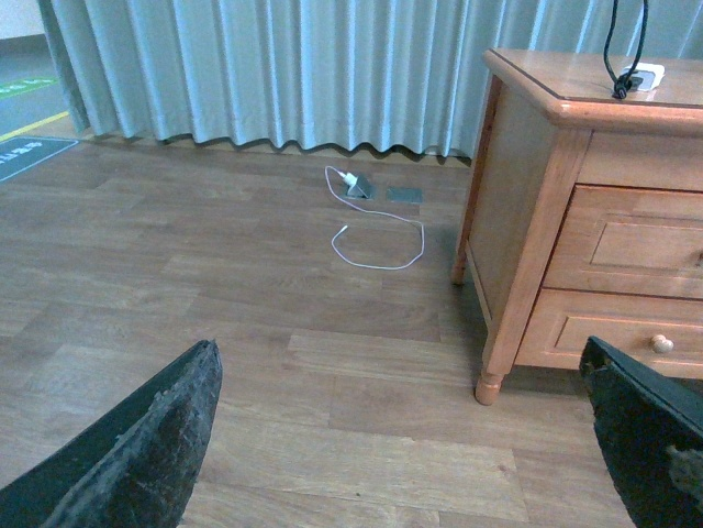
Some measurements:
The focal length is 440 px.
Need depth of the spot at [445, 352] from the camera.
0.861 metres
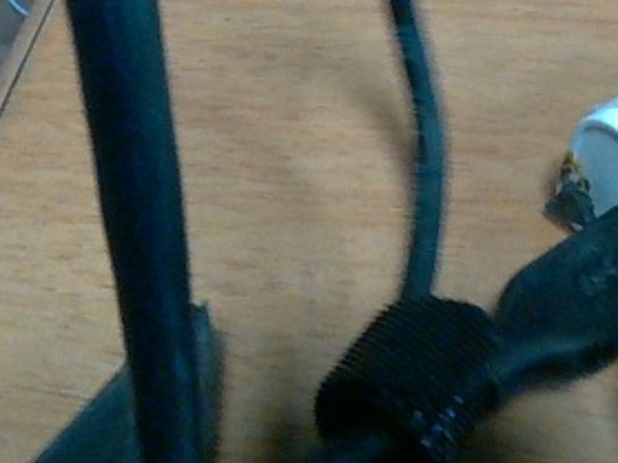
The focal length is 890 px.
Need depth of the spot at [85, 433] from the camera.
0.077 metres
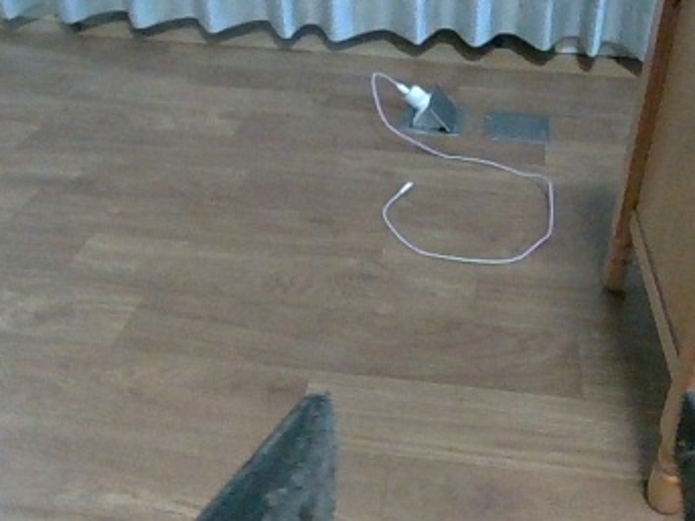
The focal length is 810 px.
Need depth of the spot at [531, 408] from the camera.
0.862 metres
